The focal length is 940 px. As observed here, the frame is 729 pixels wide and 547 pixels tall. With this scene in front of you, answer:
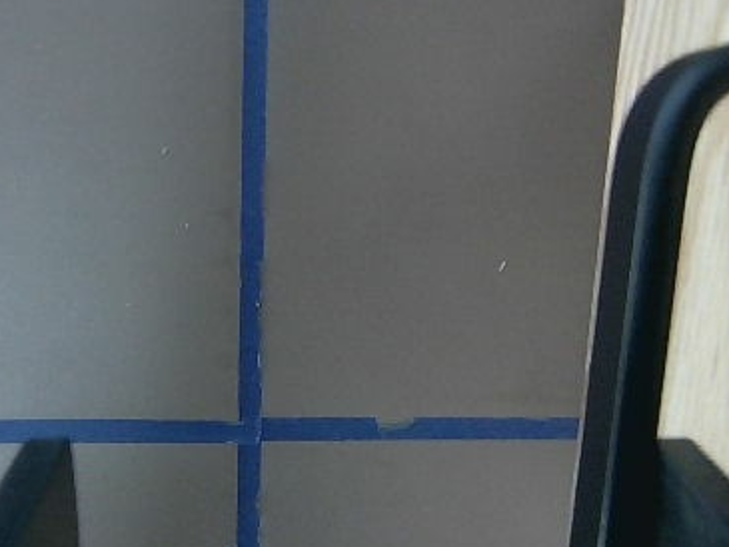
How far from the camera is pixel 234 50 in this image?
372 mm

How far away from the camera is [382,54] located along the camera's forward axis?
381 millimetres

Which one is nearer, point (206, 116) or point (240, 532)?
point (206, 116)

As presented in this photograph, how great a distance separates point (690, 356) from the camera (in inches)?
9.94

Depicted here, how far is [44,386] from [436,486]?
171mm

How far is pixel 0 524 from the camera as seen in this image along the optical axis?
11.5 cm

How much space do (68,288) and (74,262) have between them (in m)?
0.011

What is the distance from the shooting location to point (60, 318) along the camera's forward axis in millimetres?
376

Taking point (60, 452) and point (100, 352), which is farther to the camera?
point (100, 352)

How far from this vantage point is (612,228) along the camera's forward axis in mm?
143

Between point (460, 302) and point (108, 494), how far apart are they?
16.8 cm

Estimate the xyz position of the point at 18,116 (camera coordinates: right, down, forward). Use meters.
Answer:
(-0.139, -0.063, 0.363)

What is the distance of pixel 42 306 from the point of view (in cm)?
37.5

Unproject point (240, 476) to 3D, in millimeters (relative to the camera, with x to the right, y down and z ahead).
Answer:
(-52, 86, 396)

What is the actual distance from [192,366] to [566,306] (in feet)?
0.524

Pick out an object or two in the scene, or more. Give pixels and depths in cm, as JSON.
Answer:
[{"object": "handle", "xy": [620, 362], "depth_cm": 13.7}]

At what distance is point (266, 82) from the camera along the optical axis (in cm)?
37.6

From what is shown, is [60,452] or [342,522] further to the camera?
[342,522]
